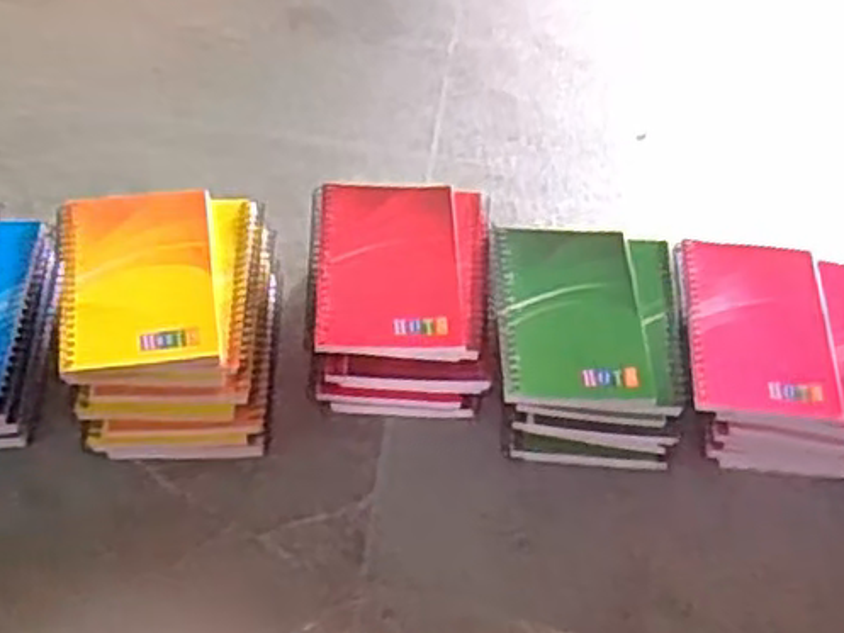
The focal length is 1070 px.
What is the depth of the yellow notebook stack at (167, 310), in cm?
60.2
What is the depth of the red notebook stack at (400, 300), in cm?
63.0
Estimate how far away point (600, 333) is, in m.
0.59
